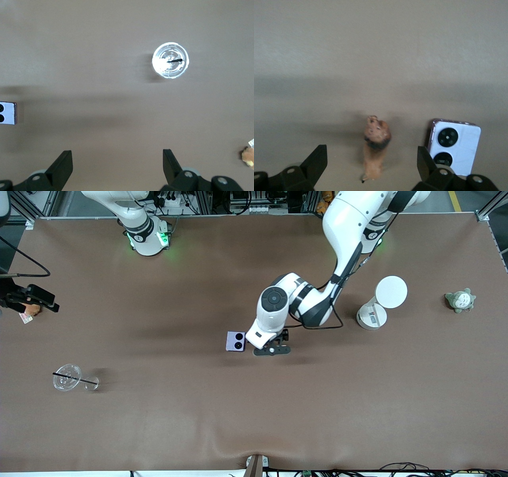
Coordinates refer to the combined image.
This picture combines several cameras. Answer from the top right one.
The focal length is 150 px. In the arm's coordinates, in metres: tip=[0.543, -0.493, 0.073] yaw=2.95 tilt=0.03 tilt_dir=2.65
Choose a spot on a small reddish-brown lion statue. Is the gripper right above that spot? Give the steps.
Small reddish-brown lion statue: at (375, 149)
Spot straight below the gripper: (372, 149)
Gap right in the image ≈ 0.002 m
Gap up in the image ≈ -0.002 m
Image right, in the arm's axes = (cos(yaw), sin(yaw)) = (cos(2.95), sin(2.95)) = (-0.982, 0.190)
Image up, in the arm's axes = (-sin(yaw), cos(yaw)) = (-0.190, -0.982)
Move = gap right × image right + gap up × image up = 0.002 × (-0.982, 0.190) + (-0.002) × (-0.190, -0.982) = (-0.002, 0.002) m
New position = tip + move = (0.543, -0.493) + (-0.002, 0.002) = (0.541, -0.491) m
Length of the move = √((-0.002)² + 0.002²) = 0.003 m
Lined up (within 0.02 m)? 0.003 < 0.02, so yes
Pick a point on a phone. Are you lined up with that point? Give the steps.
Phone: at (454, 147)
Spot straight below the gripper: (372, 149)
Gap right in the image ≈ 0.123 m
Gap up in the image ≈ -0.024 m
Image right, in the arm's axes = (cos(yaw), sin(yaw)) = (cos(2.95), sin(2.95)) = (-0.982, 0.190)
Image up, in the arm's axes = (-sin(yaw), cos(yaw)) = (-0.190, -0.982)
Move = gap right × image right + gap up × image up = 0.123 × (-0.982, 0.190) + (-0.024) × (-0.190, -0.982) = (-0.116, 0.047) m
New position = tip + move = (0.543, -0.493) + (-0.116, 0.047) = (0.427, -0.446) m
Length of the move = √((-0.116)² + 0.047²) = 0.125 m
Lined up (within 0.02 m)? 0.125 ≥ 0.02, so no
